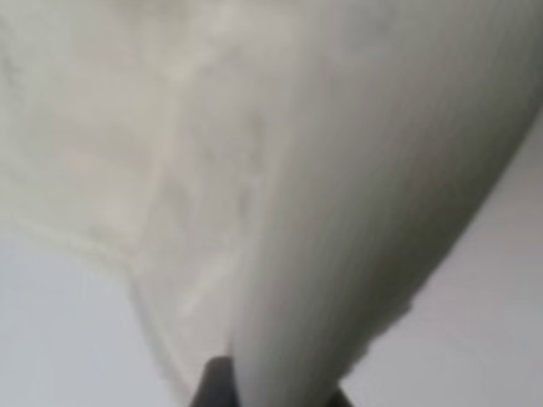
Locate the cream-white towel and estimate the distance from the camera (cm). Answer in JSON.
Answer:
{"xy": [76, 88], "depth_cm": 19.8}

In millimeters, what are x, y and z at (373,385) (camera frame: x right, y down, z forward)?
(25, 46, 193)

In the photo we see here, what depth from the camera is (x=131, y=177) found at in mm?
201

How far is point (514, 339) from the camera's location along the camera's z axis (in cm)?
18.3

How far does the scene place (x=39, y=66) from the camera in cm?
19.8

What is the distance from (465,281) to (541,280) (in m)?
0.02

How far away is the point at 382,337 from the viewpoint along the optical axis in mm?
190

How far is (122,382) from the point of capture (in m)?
0.21

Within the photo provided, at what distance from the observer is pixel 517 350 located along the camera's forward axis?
18.3 cm

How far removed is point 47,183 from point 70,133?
1.6cm

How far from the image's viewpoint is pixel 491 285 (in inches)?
7.16

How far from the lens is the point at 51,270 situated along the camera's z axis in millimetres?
209

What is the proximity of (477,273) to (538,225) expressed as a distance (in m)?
0.02

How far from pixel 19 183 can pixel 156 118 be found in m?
0.04

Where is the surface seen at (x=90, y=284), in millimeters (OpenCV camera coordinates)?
(-50, 22, 208)
